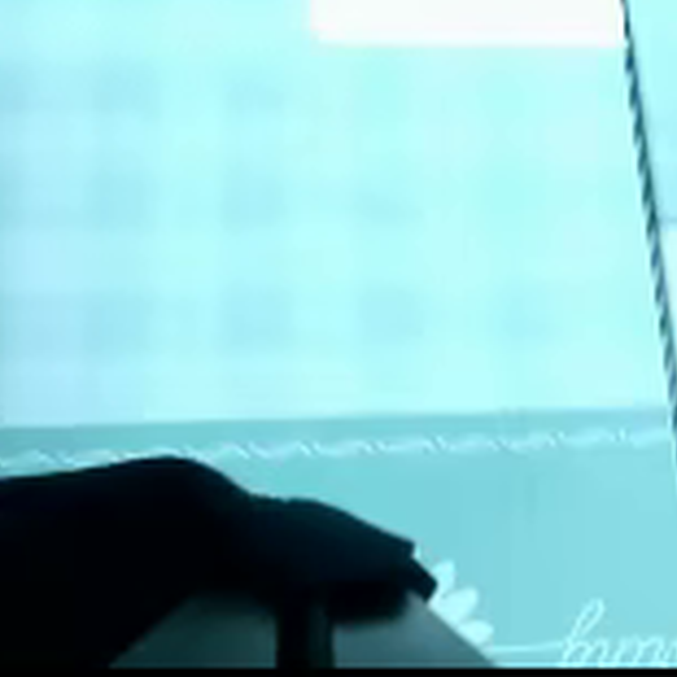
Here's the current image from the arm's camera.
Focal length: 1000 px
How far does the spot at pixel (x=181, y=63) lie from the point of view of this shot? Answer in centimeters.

63.2 cm

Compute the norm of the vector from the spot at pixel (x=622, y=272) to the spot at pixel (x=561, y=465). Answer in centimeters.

12.9 cm

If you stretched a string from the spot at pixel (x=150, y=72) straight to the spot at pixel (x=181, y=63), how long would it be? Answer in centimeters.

2.0 cm

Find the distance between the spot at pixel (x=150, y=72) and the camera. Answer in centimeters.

62.7 cm

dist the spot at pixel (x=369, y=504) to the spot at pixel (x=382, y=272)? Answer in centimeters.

14.0 cm

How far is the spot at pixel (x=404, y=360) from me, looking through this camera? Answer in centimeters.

59.6 cm

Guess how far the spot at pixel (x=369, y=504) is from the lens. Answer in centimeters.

57.0 cm

